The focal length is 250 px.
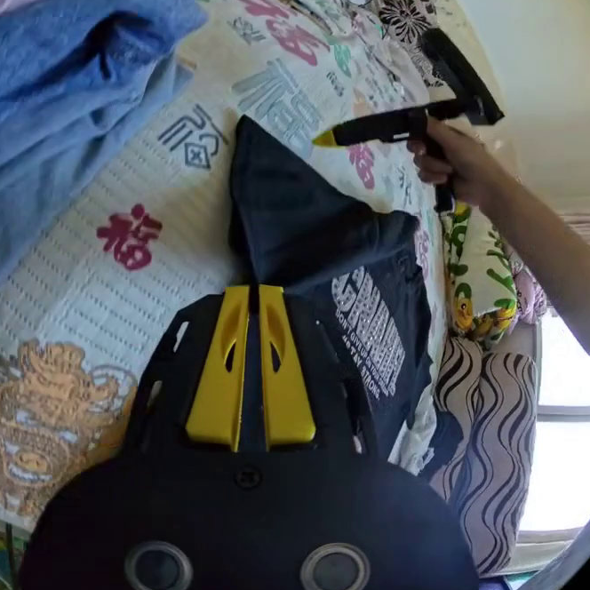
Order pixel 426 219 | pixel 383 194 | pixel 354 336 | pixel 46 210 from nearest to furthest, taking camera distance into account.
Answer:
pixel 46 210
pixel 354 336
pixel 383 194
pixel 426 219

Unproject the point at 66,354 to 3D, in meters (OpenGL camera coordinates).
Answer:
(-0.215, -0.062, -0.170)

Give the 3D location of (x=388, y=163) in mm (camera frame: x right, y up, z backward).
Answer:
(323, 421, -734)

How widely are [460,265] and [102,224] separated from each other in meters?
1.669

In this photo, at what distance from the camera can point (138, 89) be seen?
15.8 centimetres

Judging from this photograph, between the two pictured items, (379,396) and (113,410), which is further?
(379,396)

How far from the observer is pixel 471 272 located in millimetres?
1282

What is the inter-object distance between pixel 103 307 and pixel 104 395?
9.9 centimetres

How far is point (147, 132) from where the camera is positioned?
0.672 feet

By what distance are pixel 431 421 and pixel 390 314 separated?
2.303ft

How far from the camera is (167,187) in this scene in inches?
9.12

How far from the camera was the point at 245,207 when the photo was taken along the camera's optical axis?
302 millimetres

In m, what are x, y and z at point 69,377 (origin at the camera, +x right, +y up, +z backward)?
(-0.217, -0.087, -0.173)

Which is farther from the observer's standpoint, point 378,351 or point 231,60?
point 378,351

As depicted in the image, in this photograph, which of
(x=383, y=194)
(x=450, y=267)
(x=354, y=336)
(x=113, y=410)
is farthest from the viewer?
(x=450, y=267)

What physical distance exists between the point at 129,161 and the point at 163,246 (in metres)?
0.101

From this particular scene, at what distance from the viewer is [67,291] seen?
0.169m

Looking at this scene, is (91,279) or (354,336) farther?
(354,336)

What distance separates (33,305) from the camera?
0.144 metres

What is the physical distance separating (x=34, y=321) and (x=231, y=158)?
29.9 cm

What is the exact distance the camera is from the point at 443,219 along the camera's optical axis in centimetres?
139.4

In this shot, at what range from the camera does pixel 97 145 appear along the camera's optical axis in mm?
157

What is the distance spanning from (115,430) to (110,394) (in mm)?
43
